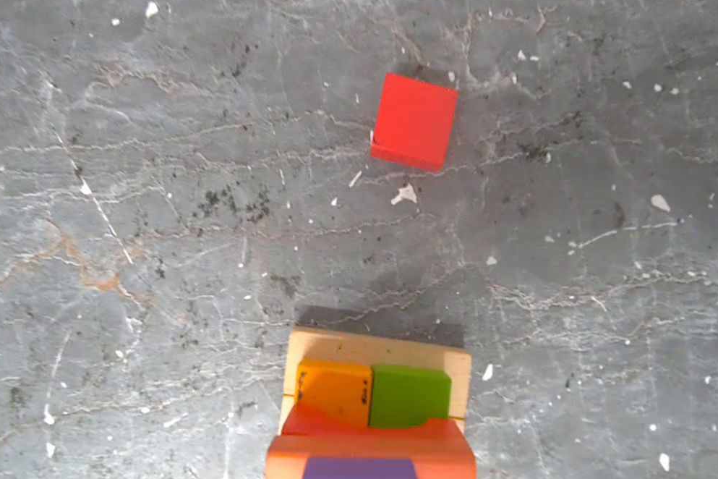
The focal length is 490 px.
### Suppose the picture is drawn on a screen starting at its top row. Which shows up first, the red cube near [411, 120] or the purple cube near [335, 476]?
the red cube

### Using a heat-style depth colormap where near is light and far is dark, would the purple cube near [335, 476] or the red cube near [411, 120] be the lighter patch? Answer the purple cube near [335, 476] or the red cube near [411, 120].
the purple cube

### If this image loads line by line from the top down, which of the purple cube near [335, 476] or the red cube near [411, 120] appears on screen first?
the red cube

